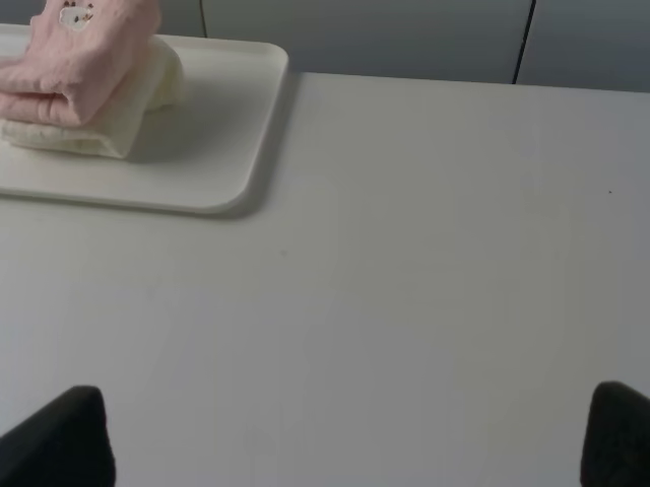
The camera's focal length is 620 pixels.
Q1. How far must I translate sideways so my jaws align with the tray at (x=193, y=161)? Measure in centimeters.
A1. The left/right gap between the gripper fingers and the tray at (x=193, y=161) measures 10.4 centimeters left.

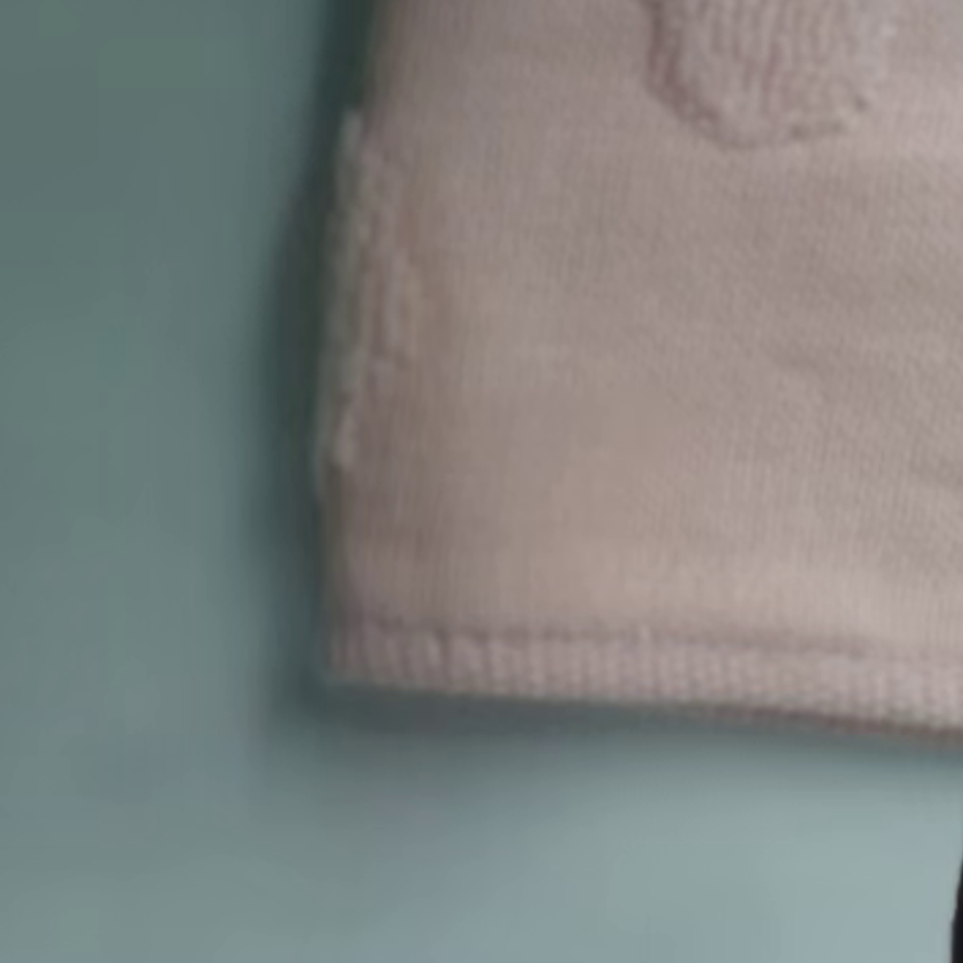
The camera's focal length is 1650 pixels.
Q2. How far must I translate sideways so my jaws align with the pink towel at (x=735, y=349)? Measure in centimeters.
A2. The left/right gap between the gripper fingers and the pink towel at (x=735, y=349) measures 4.3 centimeters right.

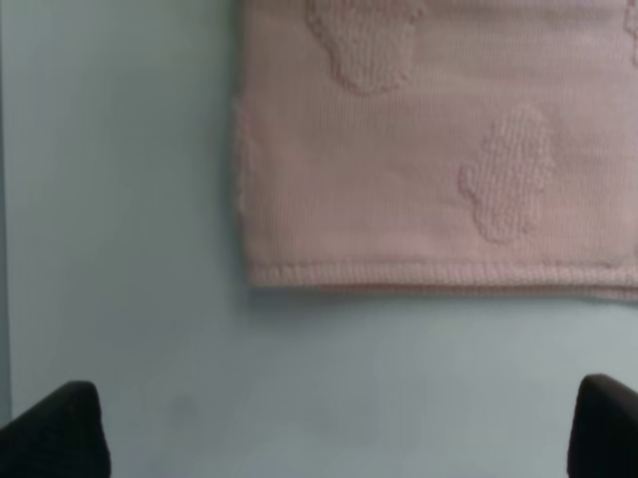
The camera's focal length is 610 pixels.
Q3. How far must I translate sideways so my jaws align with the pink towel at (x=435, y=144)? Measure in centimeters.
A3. The left/right gap between the gripper fingers and the pink towel at (x=435, y=144) measures 3.2 centimeters right.

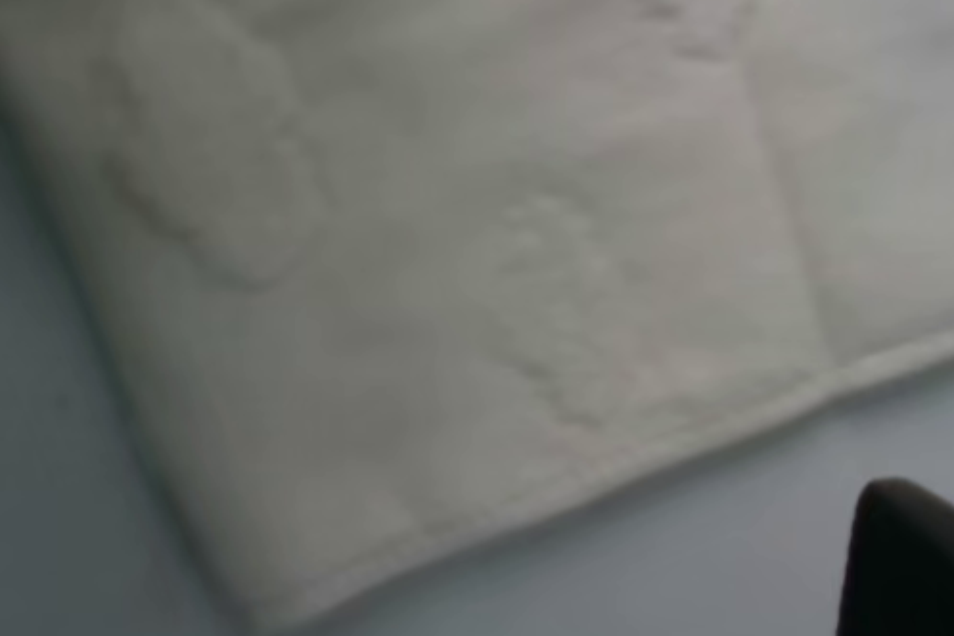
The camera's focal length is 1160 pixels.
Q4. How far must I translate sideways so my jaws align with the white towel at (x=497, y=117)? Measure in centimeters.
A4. The left/right gap between the gripper fingers and the white towel at (x=497, y=117) measures 2.1 centimeters right.

